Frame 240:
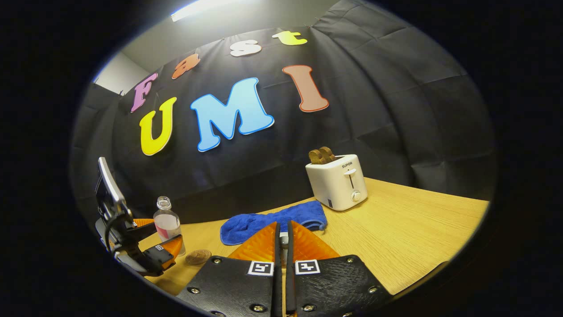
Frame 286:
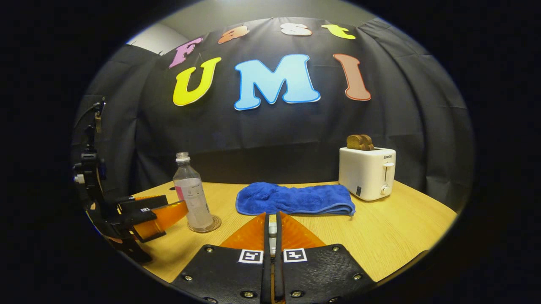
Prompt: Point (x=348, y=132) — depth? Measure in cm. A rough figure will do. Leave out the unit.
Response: 42

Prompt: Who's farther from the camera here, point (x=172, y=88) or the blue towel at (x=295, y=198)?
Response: point (x=172, y=88)

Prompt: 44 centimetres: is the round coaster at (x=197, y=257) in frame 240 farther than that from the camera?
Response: no

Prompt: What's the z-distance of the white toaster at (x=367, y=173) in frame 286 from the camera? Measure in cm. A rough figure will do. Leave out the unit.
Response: 24

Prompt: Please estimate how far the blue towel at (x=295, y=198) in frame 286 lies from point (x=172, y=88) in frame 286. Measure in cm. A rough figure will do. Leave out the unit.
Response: 80

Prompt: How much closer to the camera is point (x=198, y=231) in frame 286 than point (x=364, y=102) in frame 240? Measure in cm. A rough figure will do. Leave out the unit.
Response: 30

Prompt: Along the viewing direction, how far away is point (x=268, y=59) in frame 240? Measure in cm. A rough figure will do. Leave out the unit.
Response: 54

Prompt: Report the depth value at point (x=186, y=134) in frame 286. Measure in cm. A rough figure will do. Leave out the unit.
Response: 50

